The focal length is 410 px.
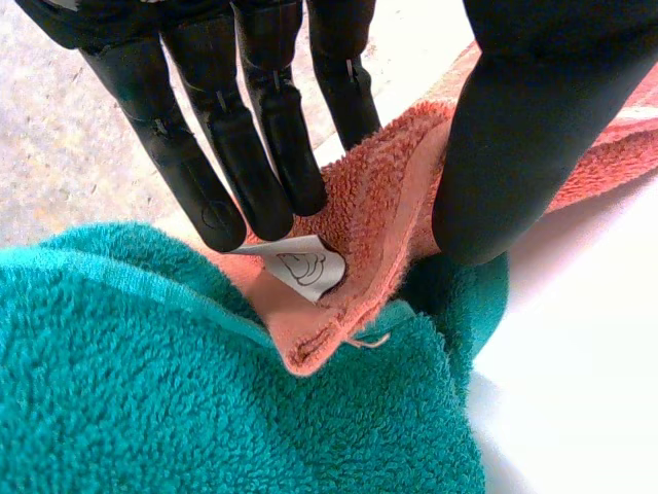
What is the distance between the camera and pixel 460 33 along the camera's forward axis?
72.1 centimetres

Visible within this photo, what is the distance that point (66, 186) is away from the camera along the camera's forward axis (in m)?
0.491

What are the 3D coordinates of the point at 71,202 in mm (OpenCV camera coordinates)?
(-321, -60, 496)

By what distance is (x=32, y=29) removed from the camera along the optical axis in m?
0.449

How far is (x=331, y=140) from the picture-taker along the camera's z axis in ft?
2.054

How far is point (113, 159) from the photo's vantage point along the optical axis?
51.0 cm

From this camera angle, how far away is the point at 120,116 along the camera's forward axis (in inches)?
19.90

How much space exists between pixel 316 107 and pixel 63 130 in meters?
0.343

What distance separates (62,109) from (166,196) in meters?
0.152

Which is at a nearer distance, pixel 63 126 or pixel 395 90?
pixel 63 126

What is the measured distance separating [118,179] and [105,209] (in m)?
0.042

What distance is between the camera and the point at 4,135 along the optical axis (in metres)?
0.454

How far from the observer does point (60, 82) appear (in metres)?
0.469

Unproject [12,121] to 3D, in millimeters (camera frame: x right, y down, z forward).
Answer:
(-361, -146, 455)

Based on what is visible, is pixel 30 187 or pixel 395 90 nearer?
pixel 30 187

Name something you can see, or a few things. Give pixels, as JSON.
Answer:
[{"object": "bunched green towel", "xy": [155, 391]}, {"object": "white label", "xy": [303, 268]}]

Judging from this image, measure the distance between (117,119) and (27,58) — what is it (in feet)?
0.345

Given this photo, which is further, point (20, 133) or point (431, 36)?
point (431, 36)
